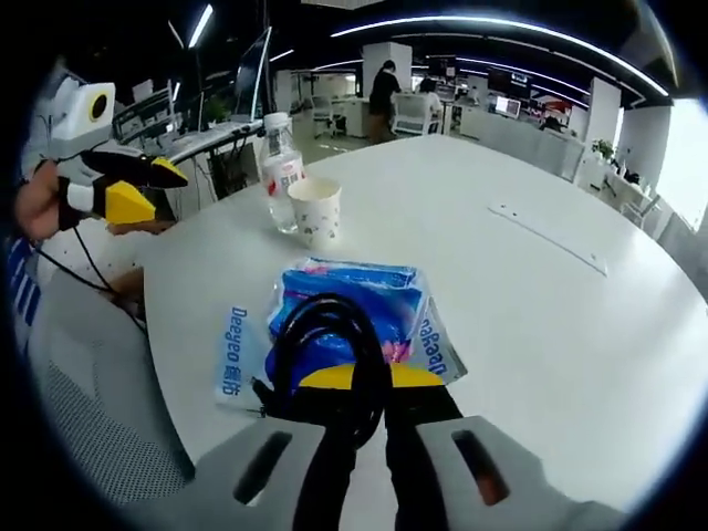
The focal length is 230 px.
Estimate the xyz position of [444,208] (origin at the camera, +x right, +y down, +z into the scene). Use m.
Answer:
(0.142, -0.090, 0.393)

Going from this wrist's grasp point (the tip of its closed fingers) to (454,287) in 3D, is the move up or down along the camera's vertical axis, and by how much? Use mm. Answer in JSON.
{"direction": "up", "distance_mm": 23}

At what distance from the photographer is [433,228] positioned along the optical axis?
34.5 cm

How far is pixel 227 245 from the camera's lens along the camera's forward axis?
1.059 feet

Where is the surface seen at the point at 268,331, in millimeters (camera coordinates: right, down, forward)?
(-91, 69, 202)

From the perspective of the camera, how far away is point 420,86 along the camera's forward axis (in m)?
2.44

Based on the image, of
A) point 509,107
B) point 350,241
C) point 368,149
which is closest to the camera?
point 350,241

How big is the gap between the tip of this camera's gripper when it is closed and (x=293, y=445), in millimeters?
88

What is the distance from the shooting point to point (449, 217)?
1.219 feet

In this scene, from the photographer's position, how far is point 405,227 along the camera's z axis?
0.35 metres

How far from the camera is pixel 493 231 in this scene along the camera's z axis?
34.1 cm

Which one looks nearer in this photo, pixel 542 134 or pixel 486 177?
pixel 486 177

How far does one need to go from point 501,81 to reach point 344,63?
366.7 cm

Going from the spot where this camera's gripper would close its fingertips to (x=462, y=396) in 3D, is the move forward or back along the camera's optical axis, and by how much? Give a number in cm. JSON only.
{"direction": "forward", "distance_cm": 3.3}

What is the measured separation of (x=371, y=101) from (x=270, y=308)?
3773 millimetres

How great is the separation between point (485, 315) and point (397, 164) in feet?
1.54

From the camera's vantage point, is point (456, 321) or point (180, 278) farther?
point (180, 278)

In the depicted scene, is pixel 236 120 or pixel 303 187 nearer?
pixel 303 187

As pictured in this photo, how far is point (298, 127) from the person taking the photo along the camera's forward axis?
4080 mm

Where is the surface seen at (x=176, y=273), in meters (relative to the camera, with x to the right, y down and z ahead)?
(-0.288, 0.023, 0.272)

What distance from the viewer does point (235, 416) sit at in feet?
0.47

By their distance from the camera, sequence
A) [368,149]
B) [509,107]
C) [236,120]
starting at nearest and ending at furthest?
1. [236,120]
2. [368,149]
3. [509,107]

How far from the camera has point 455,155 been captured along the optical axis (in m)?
0.68

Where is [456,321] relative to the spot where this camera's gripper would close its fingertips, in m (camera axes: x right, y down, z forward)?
(0.083, 0.009, 0.093)

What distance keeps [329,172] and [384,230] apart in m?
0.28

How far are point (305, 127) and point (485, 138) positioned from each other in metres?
4.17

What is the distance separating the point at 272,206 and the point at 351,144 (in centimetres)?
370.9
